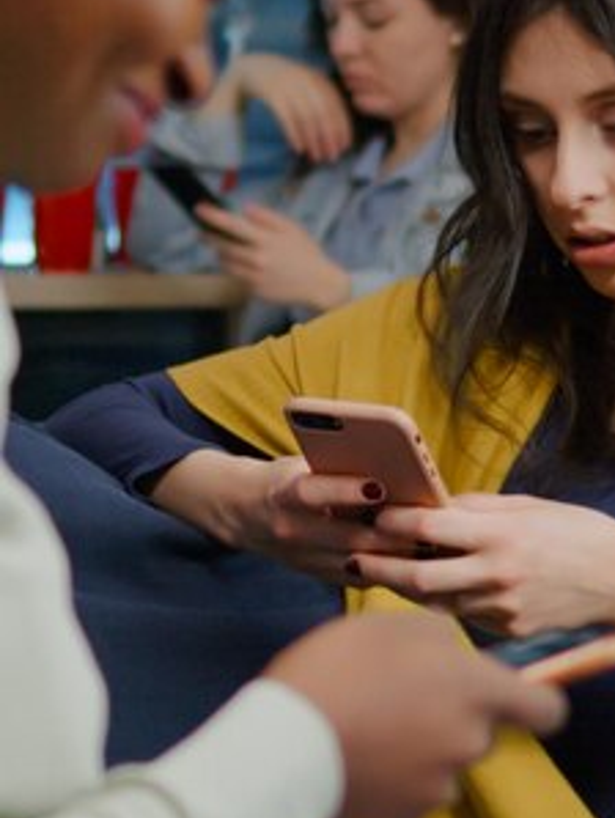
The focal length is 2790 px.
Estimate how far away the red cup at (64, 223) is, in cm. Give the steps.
Edge pixels: (64, 192), (64, 273)
Real span ≈ 12.4 cm
Apparent span = 273 - 192 = 81 px
Distance = focal length * real span / apparent span = 2790 * 12.4 / 81 = 427.1 cm
